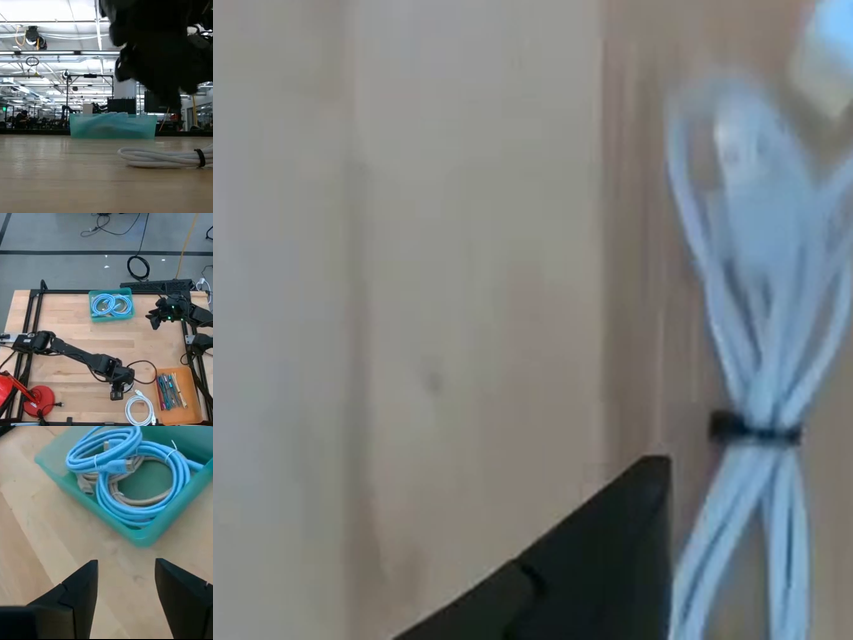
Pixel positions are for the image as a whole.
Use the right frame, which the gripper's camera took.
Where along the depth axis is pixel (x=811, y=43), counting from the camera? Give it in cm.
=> 15.0 cm
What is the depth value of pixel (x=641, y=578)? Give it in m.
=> 0.080 m
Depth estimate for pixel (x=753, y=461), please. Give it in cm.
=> 15.6 cm
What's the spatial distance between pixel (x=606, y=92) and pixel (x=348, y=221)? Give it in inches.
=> 2.2 in
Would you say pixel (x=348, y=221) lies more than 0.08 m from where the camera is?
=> Yes
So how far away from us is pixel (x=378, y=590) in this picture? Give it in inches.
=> 6.3 in
